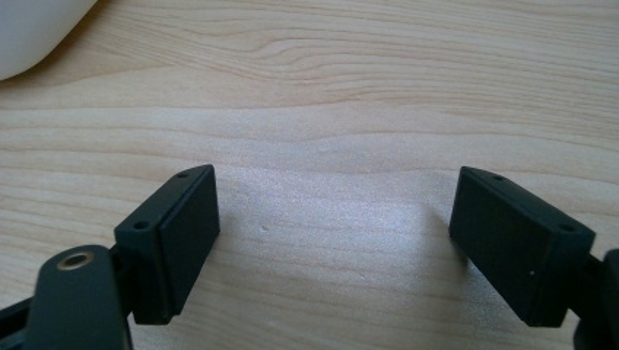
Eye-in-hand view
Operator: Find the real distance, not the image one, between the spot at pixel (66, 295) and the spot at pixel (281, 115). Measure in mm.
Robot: My estimate is 89 mm.
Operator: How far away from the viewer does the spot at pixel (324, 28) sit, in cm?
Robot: Somewhere near 14.7 cm.
